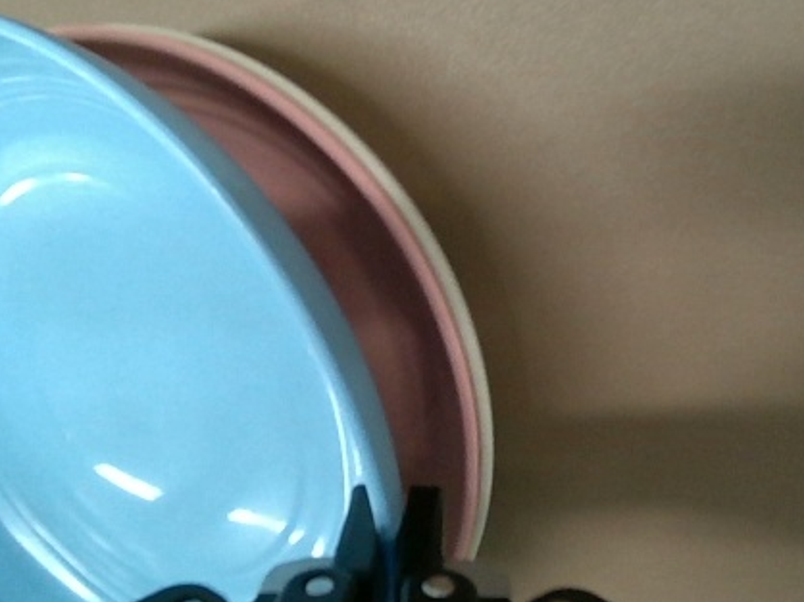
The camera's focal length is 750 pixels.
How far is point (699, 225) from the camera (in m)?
0.171
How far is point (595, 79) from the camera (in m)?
0.171
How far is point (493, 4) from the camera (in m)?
0.175
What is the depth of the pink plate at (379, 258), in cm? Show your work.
Actual size ≈ 13.2 cm
Opposite edges: (169, 31), (491, 458)
Size in pixels = √((491 − 169)² + (458 − 31)²) = 535 px
Depth = focal length × actual size / size in pixels = 750 × 13.2 / 535 = 18.5 cm
